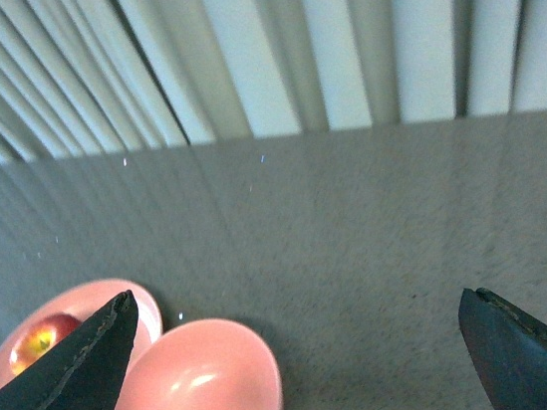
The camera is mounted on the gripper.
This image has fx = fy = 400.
1. Which image direction, right or left, takes a centred tool toward the apple?
Left
2. If this picture were projected onto a screen, which side would the apple be on for the audience in front: right or left?
Left
